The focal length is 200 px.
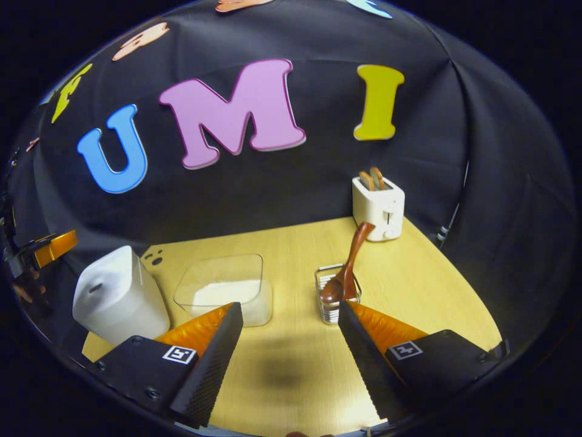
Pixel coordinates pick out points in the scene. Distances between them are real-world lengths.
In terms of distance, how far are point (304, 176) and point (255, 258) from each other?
0.329m

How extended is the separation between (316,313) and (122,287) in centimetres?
40.9

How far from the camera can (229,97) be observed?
37.5 cm

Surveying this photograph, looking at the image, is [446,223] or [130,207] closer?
[130,207]

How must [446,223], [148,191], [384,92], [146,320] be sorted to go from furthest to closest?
1. [446,223]
2. [148,191]
3. [384,92]
4. [146,320]

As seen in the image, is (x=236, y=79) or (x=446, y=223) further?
(x=446, y=223)

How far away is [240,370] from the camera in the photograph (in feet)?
0.828

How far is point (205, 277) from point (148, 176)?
1.275ft

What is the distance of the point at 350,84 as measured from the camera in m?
0.404

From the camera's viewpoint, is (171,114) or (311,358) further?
(171,114)

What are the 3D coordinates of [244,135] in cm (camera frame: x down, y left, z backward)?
(-24.8, 11.8, -45.8)

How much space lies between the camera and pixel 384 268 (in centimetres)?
45.4

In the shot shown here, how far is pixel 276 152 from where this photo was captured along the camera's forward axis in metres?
0.524

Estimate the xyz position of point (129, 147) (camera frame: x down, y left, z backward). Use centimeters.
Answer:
(-24.3, 46.6, -38.5)

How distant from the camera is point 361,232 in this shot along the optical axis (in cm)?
34.2

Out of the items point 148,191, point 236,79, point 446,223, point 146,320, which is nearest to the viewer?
point 146,320

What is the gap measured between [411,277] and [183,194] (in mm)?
711

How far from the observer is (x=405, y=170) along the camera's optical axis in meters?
0.620

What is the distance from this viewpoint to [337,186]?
653 mm

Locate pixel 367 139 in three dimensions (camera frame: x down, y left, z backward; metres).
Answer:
(-0.287, -0.247, -0.550)

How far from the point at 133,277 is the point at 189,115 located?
0.449 metres

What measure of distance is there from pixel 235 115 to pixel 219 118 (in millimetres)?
41

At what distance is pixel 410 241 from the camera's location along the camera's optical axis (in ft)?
1.738
